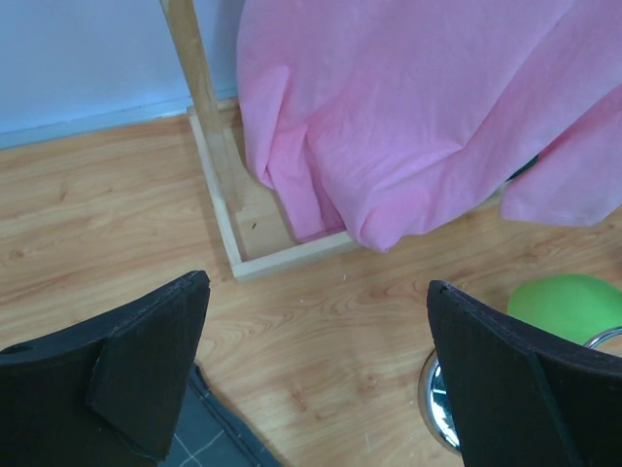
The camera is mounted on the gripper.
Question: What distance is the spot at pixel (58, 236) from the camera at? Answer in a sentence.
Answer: The spot at pixel (58, 236) has a depth from the camera of 48.5 centimetres.

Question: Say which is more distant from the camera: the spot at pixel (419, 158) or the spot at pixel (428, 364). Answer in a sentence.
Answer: Comparing the spot at pixel (419, 158) with the spot at pixel (428, 364), the object at greater depth is the spot at pixel (428, 364).

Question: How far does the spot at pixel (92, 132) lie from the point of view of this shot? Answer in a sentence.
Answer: The spot at pixel (92, 132) appears at a camera distance of 53.0 centimetres.

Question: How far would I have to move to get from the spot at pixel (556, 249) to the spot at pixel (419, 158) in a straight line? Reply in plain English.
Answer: Straight-line distance, the spot at pixel (556, 249) to the spot at pixel (419, 158): 30.0 centimetres.

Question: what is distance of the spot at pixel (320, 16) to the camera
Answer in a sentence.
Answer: The spot at pixel (320, 16) lies at roughly 36.7 centimetres from the camera.

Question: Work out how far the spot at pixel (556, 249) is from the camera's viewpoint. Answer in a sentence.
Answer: From the viewpoint of this photo, the spot at pixel (556, 249) is 54.6 centimetres away.

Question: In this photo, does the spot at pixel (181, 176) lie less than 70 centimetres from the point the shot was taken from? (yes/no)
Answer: Yes.

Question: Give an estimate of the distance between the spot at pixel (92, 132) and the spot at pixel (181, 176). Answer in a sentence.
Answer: The direct distance between the spot at pixel (92, 132) and the spot at pixel (181, 176) works out to 14.3 centimetres.

